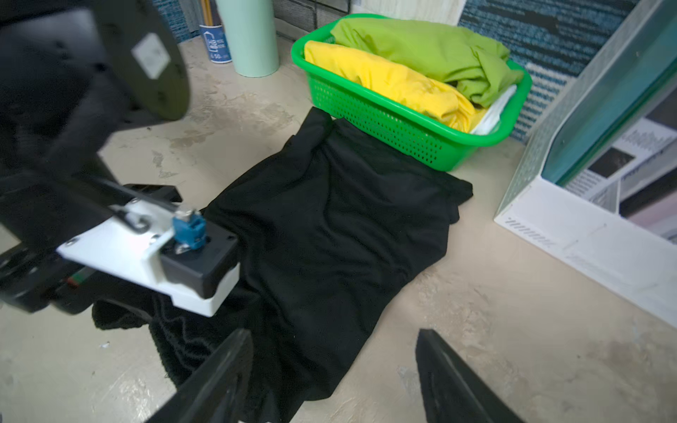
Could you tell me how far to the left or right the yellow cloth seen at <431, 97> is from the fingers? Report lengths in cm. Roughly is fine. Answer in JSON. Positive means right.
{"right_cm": 13}
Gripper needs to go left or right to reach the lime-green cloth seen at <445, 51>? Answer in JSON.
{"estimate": "right"}
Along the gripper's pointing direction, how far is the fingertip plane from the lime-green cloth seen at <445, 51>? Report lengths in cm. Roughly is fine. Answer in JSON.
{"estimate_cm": 37}
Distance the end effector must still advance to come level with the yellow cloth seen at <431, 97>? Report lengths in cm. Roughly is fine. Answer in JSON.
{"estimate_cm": 30}
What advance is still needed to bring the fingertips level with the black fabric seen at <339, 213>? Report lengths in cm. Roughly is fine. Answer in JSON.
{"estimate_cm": 24}
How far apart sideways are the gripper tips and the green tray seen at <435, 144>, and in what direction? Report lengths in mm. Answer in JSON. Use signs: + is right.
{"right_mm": 149}
